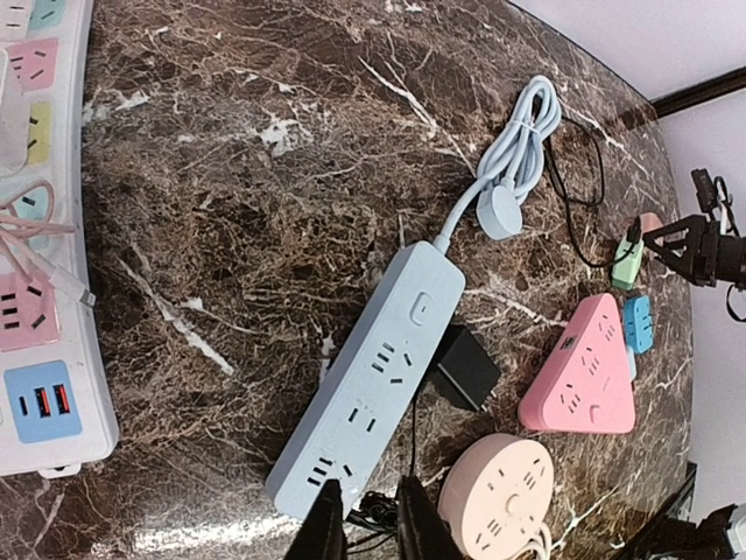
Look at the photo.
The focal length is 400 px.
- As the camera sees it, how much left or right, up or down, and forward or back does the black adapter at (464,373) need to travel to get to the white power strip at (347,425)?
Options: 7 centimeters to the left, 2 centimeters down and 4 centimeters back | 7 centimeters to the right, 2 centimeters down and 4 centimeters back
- 7 centimeters to the left, 2 centimeters down and 4 centimeters back
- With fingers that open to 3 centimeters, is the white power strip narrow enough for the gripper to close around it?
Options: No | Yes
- No
